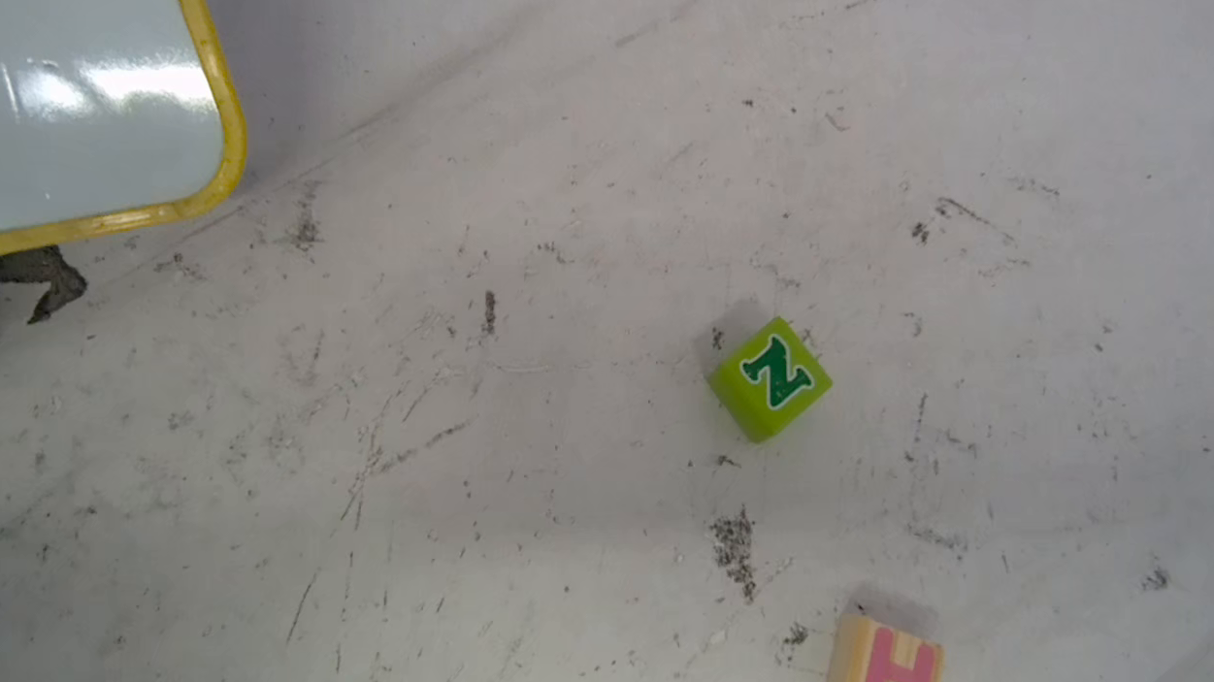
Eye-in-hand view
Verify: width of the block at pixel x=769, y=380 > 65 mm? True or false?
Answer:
false
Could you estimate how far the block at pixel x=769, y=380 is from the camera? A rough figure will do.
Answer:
Looks like 221 mm.
